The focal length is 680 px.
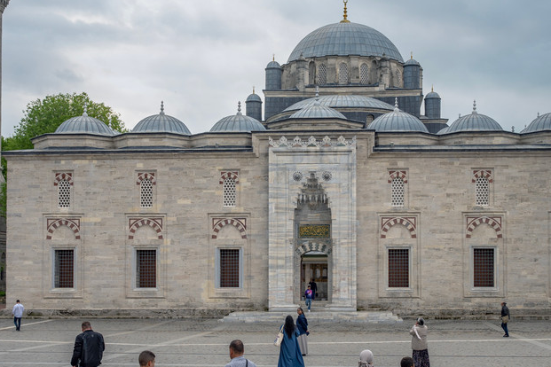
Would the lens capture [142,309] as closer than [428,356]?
No

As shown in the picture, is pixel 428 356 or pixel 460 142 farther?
pixel 460 142

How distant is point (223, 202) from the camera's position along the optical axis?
32276mm

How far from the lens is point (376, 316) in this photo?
3001 cm

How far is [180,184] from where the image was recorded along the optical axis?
32345 millimetres

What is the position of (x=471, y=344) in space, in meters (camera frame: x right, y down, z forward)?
(6.25, 5.11, 22.01)

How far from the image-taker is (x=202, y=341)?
22.8m

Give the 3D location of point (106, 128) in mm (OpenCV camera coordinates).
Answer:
(-9042, -2976, 36484)

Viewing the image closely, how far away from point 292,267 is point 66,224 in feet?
35.8

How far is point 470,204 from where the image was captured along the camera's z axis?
3157cm

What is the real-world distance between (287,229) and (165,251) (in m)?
5.86

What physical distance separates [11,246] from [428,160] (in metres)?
20.1

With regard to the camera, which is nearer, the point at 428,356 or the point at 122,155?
the point at 428,356

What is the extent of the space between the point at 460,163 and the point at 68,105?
34295 millimetres

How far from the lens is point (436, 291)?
31424 mm

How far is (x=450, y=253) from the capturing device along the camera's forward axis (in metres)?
31.5

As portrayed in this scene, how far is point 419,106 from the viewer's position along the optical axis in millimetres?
48458

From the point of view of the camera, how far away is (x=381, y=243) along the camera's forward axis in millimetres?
31677

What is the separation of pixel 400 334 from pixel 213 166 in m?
12.2

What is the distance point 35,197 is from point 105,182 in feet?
11.2

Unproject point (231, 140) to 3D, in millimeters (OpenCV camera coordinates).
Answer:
(-2204, -2156, 33988)
